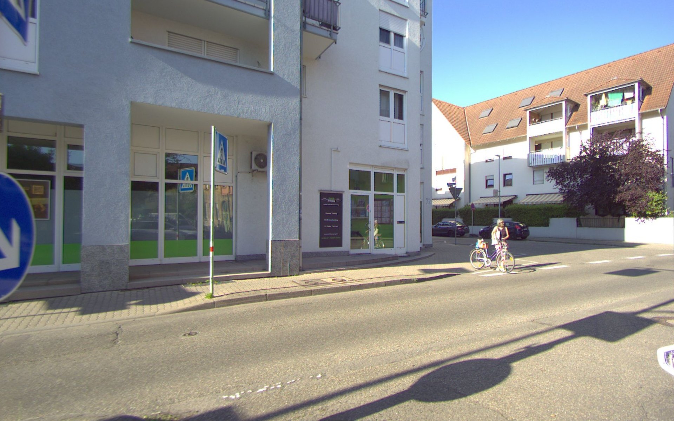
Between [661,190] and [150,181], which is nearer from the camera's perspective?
[150,181]

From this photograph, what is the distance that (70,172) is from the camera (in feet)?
32.7

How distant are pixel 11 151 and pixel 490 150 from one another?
37.7 metres

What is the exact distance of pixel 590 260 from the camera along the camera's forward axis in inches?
549

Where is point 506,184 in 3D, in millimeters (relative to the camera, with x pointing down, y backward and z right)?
(-2795, -35489, 17077)

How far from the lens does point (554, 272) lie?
11.5 meters

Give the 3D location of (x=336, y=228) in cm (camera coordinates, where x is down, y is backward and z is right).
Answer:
(53, -1199, -10)

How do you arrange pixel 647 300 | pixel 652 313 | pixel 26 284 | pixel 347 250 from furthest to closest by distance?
pixel 347 250 > pixel 647 300 > pixel 652 313 > pixel 26 284

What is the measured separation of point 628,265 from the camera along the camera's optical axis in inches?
500

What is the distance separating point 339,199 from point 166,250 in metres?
5.61

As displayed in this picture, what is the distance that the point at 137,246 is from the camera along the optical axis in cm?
917

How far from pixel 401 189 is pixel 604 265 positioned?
7859mm

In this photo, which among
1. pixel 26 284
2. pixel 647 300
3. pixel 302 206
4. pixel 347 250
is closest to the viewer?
pixel 26 284

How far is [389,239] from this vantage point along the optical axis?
558 inches

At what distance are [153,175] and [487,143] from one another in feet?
116

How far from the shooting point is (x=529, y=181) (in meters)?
33.6

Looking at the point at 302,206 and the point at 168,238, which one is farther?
the point at 302,206

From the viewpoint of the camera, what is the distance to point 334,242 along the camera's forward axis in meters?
12.0

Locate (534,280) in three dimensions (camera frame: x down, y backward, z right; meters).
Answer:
(1.89, -10.05, 5.66)

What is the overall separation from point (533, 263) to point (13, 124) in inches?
628

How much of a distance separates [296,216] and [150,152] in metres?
4.30

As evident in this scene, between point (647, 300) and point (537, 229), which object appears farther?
point (537, 229)

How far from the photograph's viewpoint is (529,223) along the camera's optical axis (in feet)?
98.3
